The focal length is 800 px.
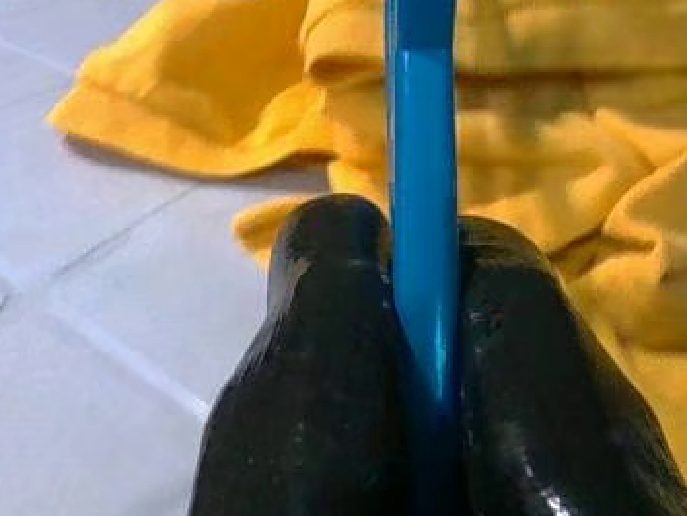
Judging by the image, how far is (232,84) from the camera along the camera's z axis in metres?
0.295

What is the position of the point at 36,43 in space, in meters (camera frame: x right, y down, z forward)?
(-0.160, -0.111, 0.403)

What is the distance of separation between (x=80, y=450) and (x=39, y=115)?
191 mm

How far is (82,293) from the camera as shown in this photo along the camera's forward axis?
22.3 centimetres

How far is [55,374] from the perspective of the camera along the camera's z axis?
0.195m

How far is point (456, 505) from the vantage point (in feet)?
0.222

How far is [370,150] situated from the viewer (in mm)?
241

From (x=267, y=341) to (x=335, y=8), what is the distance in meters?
0.175

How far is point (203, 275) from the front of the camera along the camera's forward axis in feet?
0.753

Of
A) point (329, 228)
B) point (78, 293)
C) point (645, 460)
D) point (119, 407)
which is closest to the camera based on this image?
point (645, 460)

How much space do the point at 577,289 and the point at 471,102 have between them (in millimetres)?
67

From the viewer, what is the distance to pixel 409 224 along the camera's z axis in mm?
75

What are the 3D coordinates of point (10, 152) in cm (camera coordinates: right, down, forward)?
(-12.3, -3.9, 29.0)

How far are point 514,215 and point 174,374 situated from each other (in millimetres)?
100

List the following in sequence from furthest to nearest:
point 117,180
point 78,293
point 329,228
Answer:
point 117,180 → point 78,293 → point 329,228

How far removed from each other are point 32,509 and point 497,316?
12.5 centimetres

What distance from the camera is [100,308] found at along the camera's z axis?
0.714ft

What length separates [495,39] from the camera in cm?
22.8

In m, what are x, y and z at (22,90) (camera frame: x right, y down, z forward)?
(-0.142, -0.074, 0.344)

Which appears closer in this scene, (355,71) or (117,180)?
(355,71)

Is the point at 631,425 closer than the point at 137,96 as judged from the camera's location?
Yes

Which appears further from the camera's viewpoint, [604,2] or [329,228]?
[604,2]

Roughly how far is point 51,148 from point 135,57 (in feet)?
0.157
